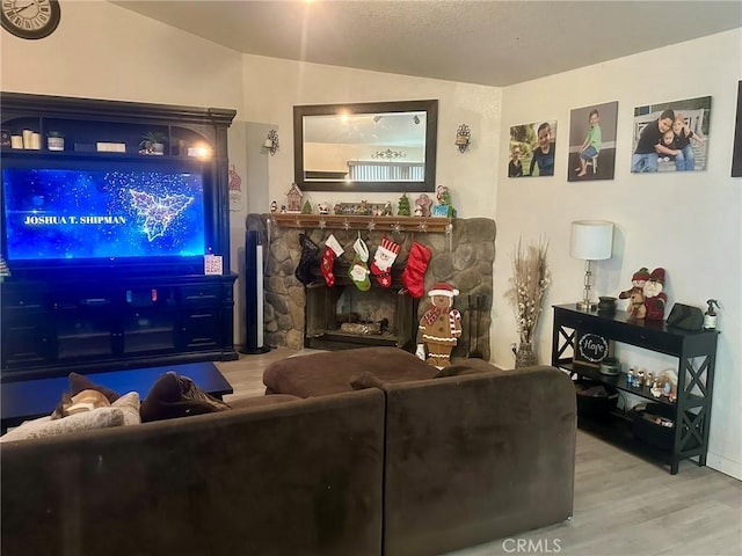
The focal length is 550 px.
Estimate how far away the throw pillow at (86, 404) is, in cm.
197.8
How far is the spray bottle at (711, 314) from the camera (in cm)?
296.5
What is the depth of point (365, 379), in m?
2.12
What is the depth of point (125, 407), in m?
1.97
